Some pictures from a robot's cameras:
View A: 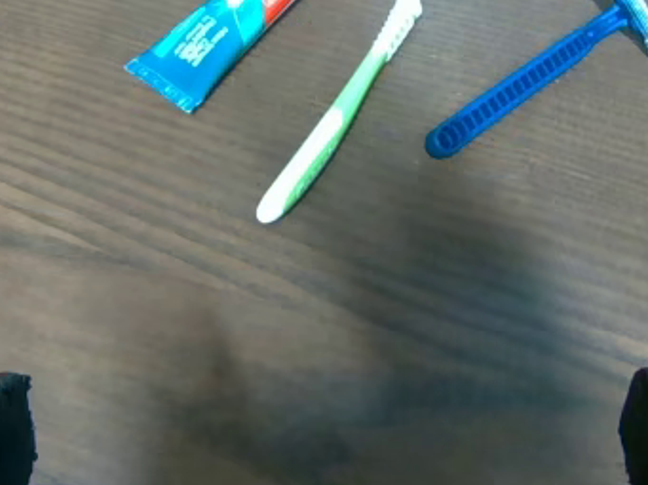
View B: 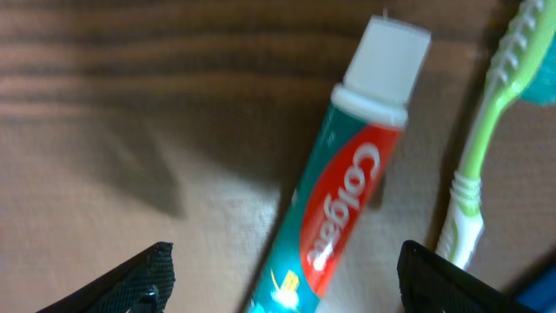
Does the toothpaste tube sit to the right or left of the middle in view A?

left

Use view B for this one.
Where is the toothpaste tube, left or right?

right

